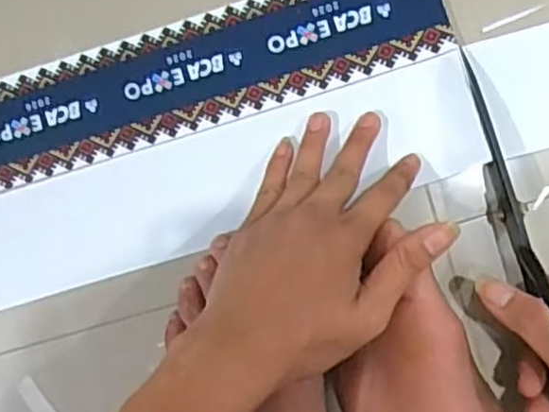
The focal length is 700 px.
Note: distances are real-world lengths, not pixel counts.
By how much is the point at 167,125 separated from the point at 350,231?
0.500 feet

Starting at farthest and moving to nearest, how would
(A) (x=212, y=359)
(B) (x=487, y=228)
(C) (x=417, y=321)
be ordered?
1. (B) (x=487, y=228)
2. (C) (x=417, y=321)
3. (A) (x=212, y=359)

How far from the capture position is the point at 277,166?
1.432ft

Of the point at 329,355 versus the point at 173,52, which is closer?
the point at 329,355

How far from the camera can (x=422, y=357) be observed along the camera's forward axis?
0.372 m

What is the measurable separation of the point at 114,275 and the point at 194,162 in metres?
0.090

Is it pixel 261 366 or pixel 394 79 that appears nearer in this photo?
pixel 261 366

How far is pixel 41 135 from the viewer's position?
464mm

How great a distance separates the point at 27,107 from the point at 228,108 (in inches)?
5.32

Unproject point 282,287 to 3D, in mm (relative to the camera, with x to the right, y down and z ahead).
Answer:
(4, 41, 353)

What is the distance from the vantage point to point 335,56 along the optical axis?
1.450 ft

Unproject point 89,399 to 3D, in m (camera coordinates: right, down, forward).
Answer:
(-0.117, 0.122, 0.447)

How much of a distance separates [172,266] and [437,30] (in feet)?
0.756

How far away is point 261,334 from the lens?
34.1 centimetres

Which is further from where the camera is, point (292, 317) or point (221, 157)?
point (221, 157)

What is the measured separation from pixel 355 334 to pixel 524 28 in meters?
0.218

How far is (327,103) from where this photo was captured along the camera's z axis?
44.0 cm

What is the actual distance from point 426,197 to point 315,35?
12.6cm

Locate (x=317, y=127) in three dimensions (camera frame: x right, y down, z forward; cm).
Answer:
(2.7, -4.9, 43.4)

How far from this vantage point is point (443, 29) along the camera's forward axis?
16.96 inches

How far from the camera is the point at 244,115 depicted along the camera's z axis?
44.9 cm

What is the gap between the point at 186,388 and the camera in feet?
1.078

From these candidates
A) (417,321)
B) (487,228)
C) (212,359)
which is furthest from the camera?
(487,228)
